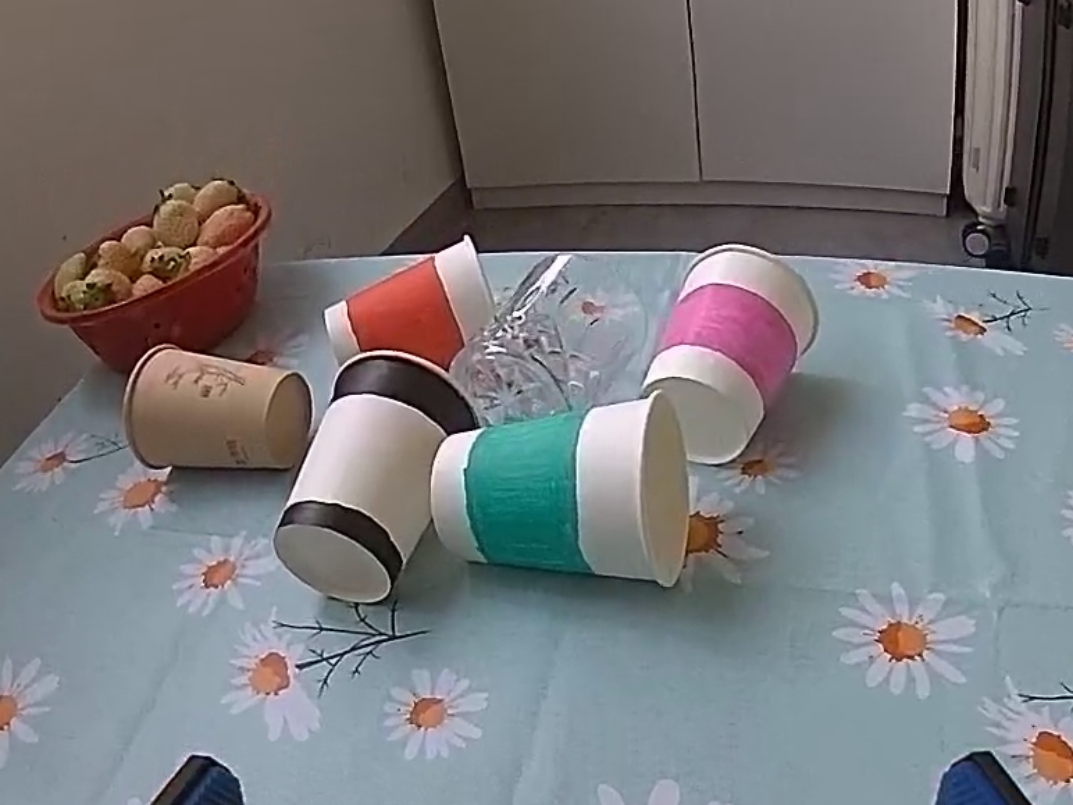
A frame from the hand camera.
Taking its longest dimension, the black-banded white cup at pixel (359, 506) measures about 109 mm.
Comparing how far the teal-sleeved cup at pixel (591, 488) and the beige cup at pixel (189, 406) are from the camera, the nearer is the teal-sleeved cup.
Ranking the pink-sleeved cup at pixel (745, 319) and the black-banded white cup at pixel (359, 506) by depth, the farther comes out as the pink-sleeved cup.
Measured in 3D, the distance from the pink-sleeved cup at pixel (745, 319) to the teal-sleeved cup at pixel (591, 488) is 130 mm.
